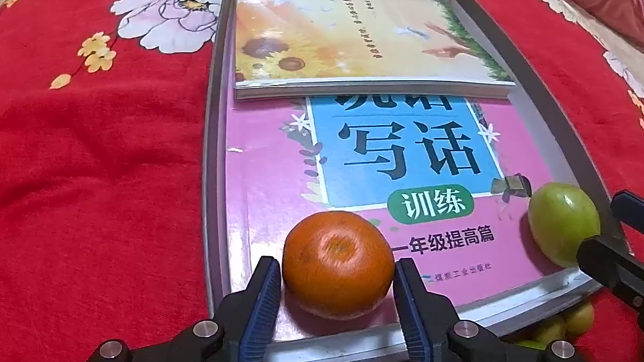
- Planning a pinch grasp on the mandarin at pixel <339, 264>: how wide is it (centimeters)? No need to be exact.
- About 4 cm.
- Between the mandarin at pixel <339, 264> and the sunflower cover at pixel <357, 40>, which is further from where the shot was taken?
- It's the sunflower cover.
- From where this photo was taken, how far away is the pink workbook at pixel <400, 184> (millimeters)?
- Approximately 169 mm.
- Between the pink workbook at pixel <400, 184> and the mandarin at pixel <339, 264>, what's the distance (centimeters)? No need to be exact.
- Best guess: 8 cm.
